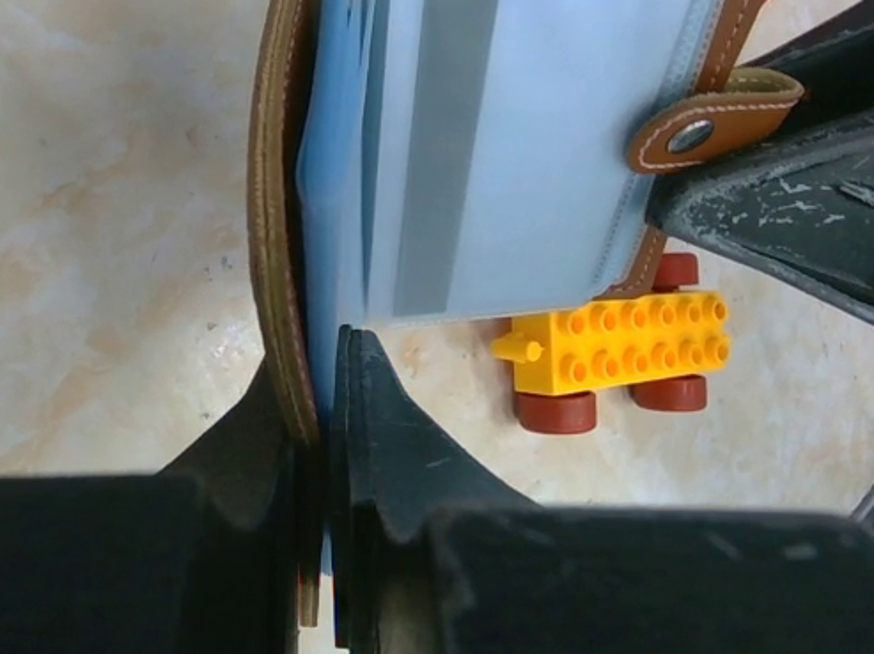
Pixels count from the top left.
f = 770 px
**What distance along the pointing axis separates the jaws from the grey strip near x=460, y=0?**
It's 3.0 cm.

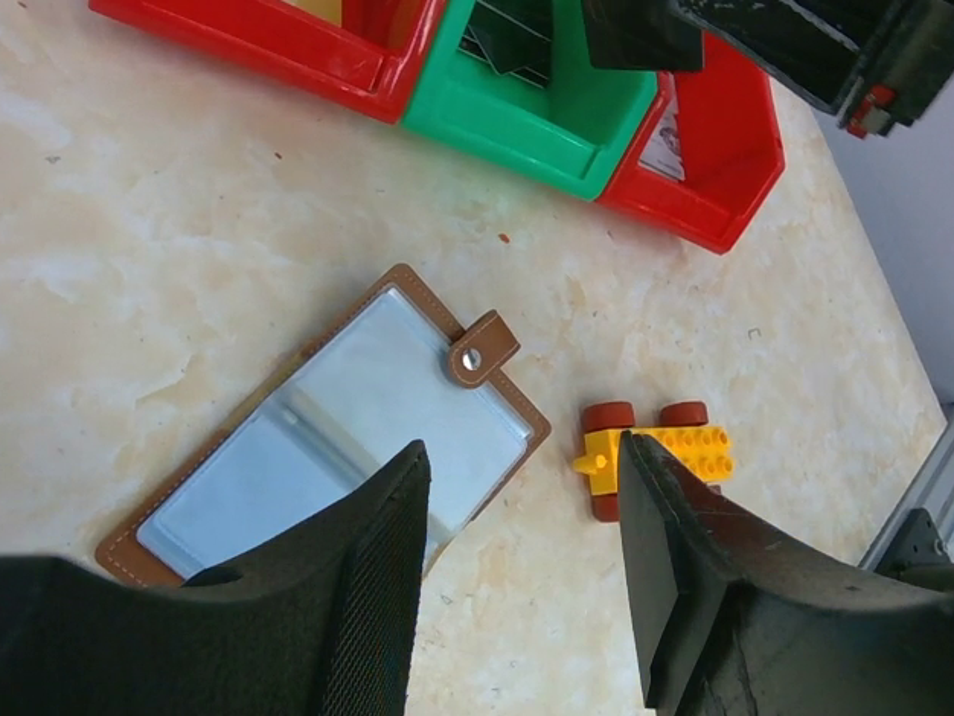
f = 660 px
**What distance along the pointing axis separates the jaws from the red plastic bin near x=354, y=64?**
It's 19.5 cm.

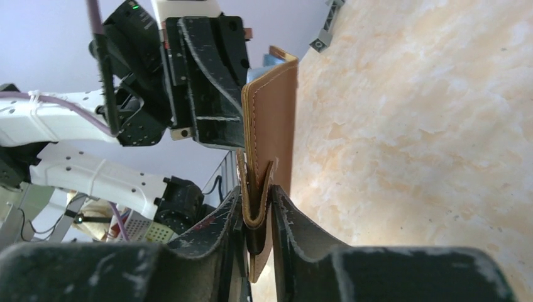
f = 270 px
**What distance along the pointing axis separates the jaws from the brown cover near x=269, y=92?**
It's 2.7 cm.

